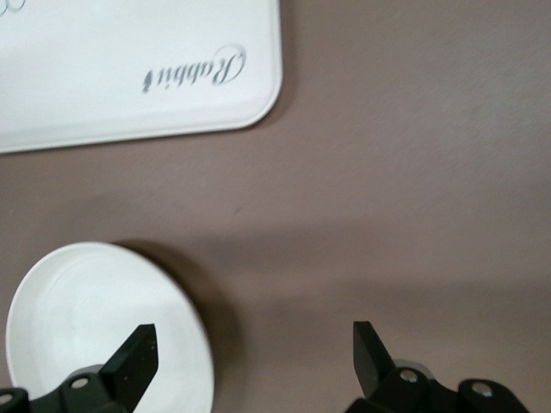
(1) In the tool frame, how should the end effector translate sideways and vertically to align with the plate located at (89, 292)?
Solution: left: 149 mm and down: 26 mm
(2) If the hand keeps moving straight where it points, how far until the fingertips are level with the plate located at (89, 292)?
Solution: about 117 mm
